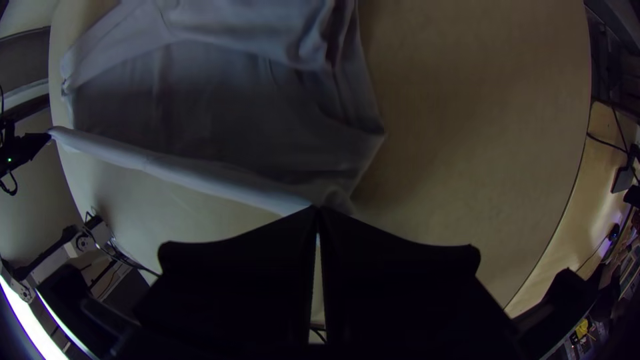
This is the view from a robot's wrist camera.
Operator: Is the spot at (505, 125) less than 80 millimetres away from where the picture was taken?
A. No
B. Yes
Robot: A
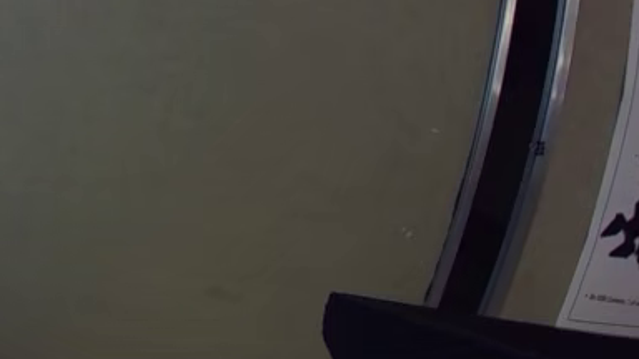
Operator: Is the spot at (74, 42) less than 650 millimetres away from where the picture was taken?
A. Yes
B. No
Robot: A
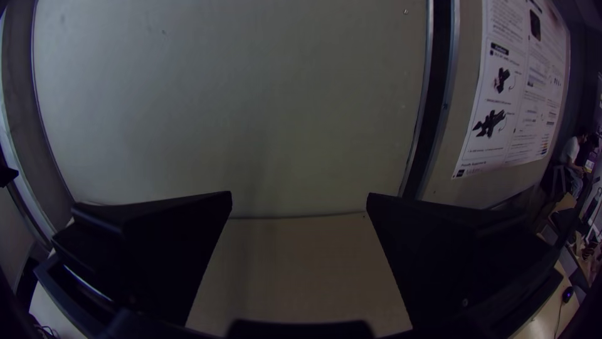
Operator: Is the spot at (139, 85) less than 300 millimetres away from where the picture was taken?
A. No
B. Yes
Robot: A
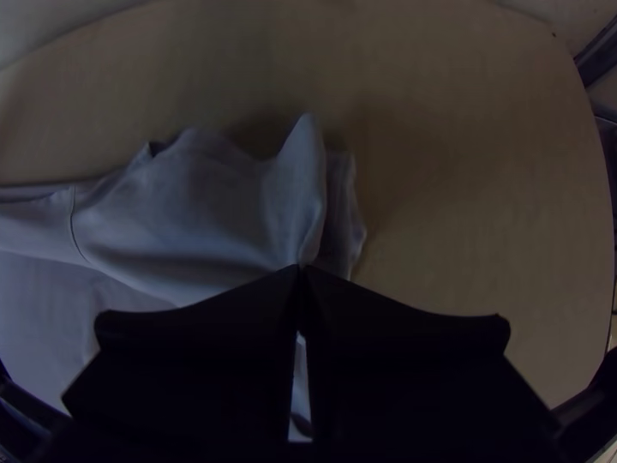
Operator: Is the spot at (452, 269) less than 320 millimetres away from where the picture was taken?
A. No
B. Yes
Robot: B
